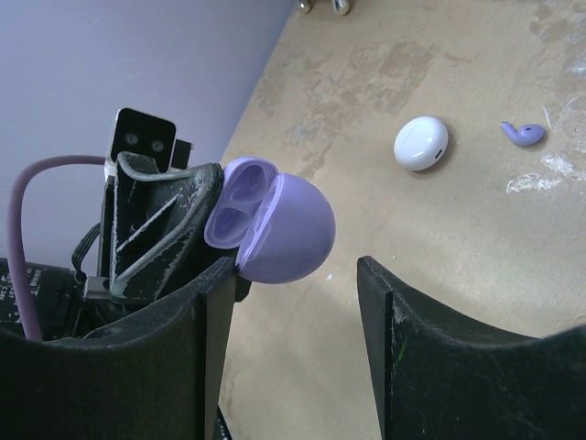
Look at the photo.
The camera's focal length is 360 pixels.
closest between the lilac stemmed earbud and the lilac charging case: the lilac charging case
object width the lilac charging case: 5 centimetres
